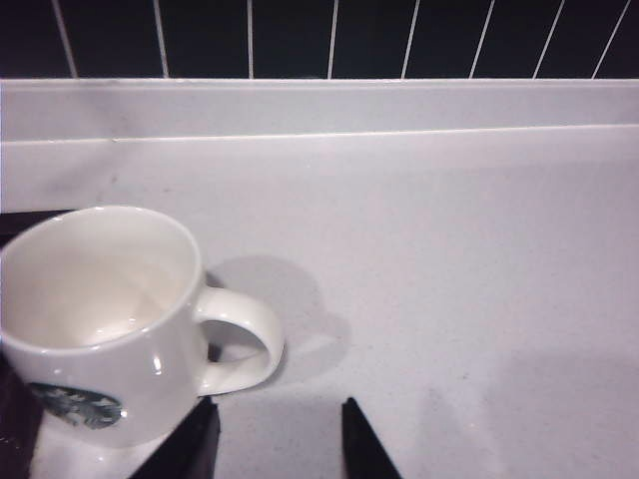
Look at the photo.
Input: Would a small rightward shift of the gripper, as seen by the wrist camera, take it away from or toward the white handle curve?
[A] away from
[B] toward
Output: [A] away from
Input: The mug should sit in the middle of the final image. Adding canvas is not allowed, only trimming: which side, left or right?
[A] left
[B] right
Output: [B] right
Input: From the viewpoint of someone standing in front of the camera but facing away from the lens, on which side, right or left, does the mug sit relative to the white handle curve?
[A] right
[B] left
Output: [B] left
